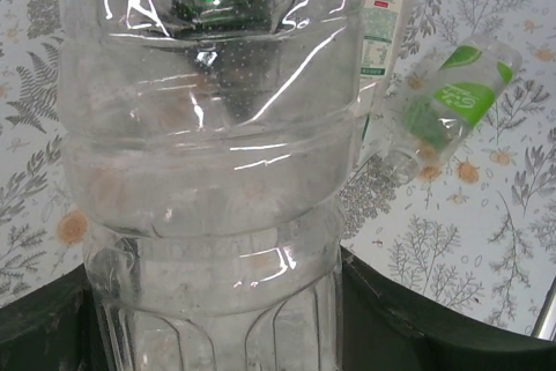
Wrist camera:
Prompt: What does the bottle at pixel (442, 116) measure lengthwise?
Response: 15.5 centimetres, roughly.

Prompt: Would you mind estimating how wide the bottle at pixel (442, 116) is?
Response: Looks like 5.3 centimetres.

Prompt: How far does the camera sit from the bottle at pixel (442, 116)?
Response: Maybe 37.9 centimetres.

